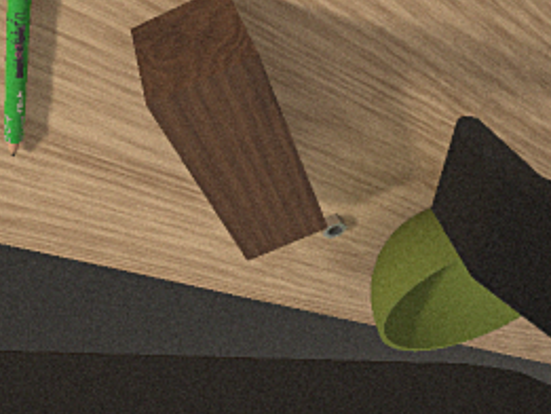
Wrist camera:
**Which object lies further away from the lens, the block near (x=226, y=123) or the bowl near (x=438, y=298)? Answer in a sentence.**
Of the pair the block near (x=226, y=123) and the bowl near (x=438, y=298), the one farther out is the bowl.

**How much distance separates the camera from the nut near (x=334, y=227)? No need to be exact. Answer in a sentence.**
The nut near (x=334, y=227) has a depth from the camera of 33 centimeters.

**I'd like the distance from the camera to the pen near (x=17, y=51). No need to be exact. Answer in a sentence.**
Along the camera's viewing axis, the pen near (x=17, y=51) is 17 centimeters out.

**Quick check: how far is the nut near (x=334, y=227) from the bowl near (x=438, y=298)? No need to be exact. Answer in a sentence.**
The distance of the nut near (x=334, y=227) from the bowl near (x=438, y=298) is about 10 centimeters.

**From this vantage point, how far off is the spot at (x=119, y=300)? No need to be exact. Answer in a sentence.**
The depth of the spot at (x=119, y=300) is 157 centimeters.

**Am I right that the spot at (x=393, y=269) is closer to the camera than the spot at (x=402, y=98), or not? (Y/N)**
N.

**I want to know how far the block near (x=226, y=123) is from the spot at (x=332, y=248). No need to be exact. Answer in a sentence.**
The real-world distance between the block near (x=226, y=123) and the spot at (x=332, y=248) is approximately 18 centimeters.

